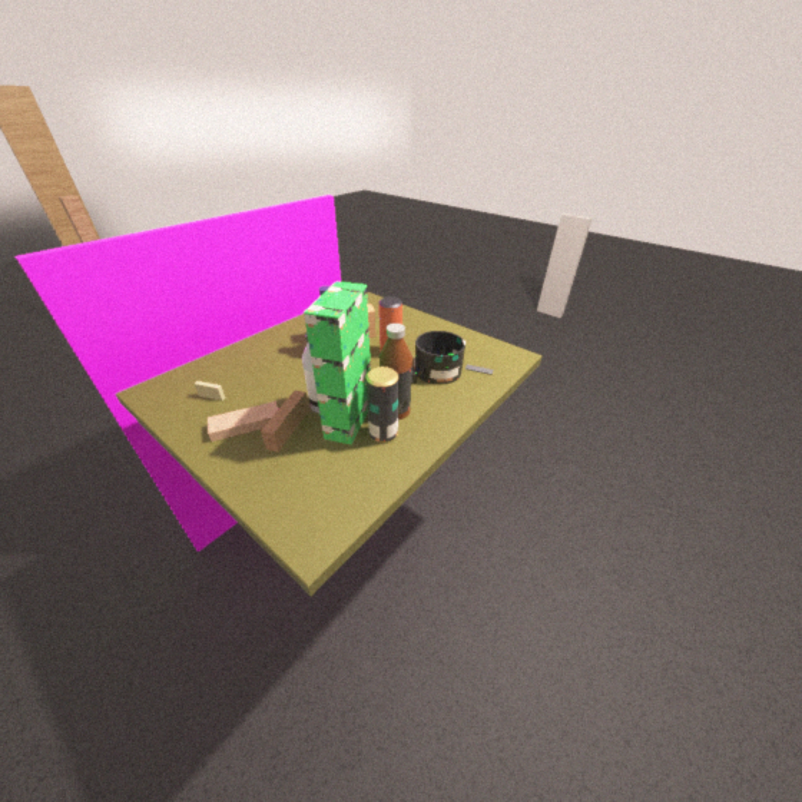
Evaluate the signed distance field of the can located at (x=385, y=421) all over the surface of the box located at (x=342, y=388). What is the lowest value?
2.0 centimeters

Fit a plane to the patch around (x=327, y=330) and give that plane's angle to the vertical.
0°

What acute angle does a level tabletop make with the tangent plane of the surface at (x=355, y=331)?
90°

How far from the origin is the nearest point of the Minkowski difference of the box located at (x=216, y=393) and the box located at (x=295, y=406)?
15.8 centimeters

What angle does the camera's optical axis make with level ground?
39°

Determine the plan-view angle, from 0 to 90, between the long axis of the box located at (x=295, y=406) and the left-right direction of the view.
74°

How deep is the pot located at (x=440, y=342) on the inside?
6.9 centimeters

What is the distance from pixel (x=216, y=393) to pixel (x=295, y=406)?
19.2 centimeters

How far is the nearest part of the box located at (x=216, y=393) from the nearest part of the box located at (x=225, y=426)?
7.1 centimeters

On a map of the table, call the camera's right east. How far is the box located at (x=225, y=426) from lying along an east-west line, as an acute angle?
24°

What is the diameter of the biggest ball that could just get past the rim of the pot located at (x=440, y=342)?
10.2 centimeters

